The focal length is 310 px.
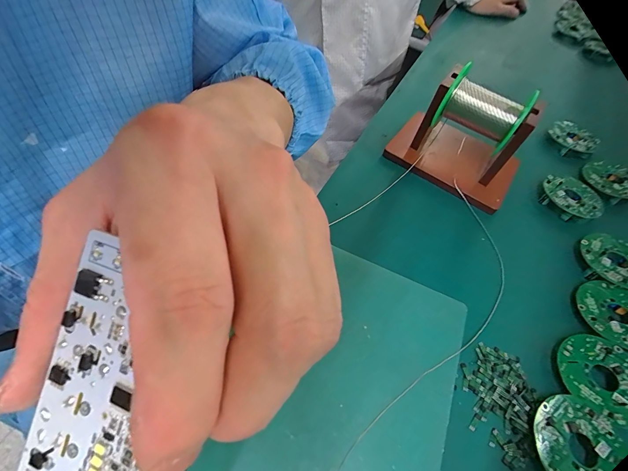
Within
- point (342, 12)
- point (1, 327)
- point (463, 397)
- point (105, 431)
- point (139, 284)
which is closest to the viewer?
point (139, 284)

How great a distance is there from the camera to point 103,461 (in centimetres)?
8.0

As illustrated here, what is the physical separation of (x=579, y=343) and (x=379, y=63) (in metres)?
0.550

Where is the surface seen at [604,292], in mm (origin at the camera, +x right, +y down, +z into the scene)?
(262, 51, 283)

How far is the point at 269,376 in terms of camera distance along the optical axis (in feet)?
0.218

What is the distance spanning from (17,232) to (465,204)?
1.264 ft

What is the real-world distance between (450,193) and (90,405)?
0.353 meters

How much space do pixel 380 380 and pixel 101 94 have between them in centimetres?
27.2

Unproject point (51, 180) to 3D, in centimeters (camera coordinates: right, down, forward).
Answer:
(-17.9, -3.8, 21.4)

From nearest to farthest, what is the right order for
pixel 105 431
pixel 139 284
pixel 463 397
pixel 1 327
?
pixel 139 284 < pixel 105 431 < pixel 463 397 < pixel 1 327

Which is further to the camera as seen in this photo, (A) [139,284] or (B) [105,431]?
(B) [105,431]

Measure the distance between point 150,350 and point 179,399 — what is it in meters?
0.011

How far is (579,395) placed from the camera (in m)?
0.232

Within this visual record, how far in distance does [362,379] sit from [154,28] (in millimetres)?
274

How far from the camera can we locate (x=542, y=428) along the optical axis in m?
0.215

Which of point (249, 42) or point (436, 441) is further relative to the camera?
point (249, 42)

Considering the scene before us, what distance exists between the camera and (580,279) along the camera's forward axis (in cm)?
29.7

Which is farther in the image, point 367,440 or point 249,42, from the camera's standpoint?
point 249,42

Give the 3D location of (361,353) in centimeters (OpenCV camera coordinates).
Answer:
(3.7, 9.0, 24.0)

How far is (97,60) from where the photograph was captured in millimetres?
194

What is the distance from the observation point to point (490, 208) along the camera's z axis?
334 millimetres

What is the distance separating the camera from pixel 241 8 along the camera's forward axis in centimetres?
24.1

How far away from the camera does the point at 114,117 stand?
0.212 meters
